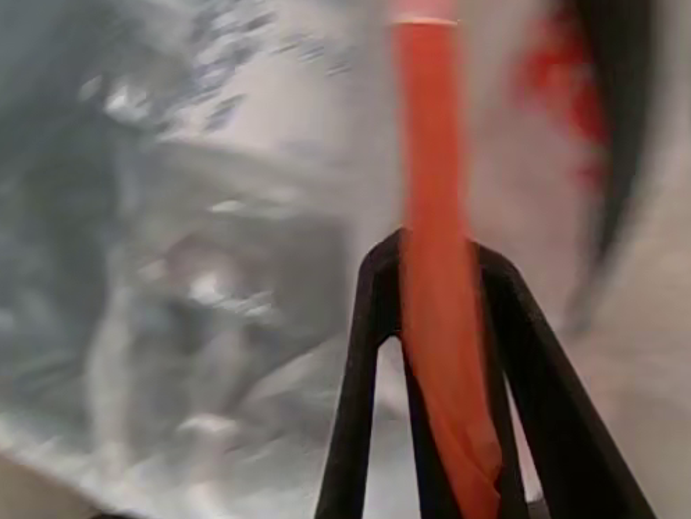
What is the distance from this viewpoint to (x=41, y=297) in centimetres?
24.3

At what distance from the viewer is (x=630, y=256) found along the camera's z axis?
0.519 metres

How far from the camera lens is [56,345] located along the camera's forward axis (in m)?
0.239

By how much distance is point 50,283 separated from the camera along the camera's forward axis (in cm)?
24.3

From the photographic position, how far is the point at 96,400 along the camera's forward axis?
23.3cm

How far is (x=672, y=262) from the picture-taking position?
0.514 m

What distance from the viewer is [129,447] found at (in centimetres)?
22.8

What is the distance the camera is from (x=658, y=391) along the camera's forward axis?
22.73 inches
